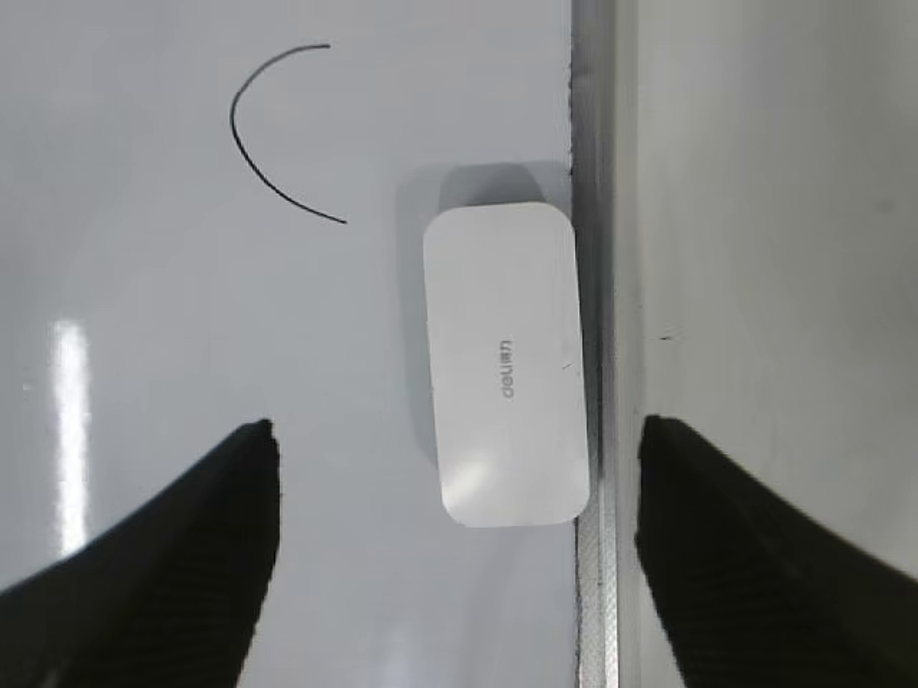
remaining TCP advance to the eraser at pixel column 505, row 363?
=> Around 138 mm forward.
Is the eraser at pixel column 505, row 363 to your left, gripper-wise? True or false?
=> false
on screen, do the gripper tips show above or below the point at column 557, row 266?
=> The gripper tips appear below the point at column 557, row 266 in the frame.
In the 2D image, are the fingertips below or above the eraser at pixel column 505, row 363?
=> The fingertips appear below the eraser at pixel column 505, row 363 in the 2D image.
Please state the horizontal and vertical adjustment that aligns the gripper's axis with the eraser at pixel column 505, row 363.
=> Shift 22 mm right and 54 mm down.
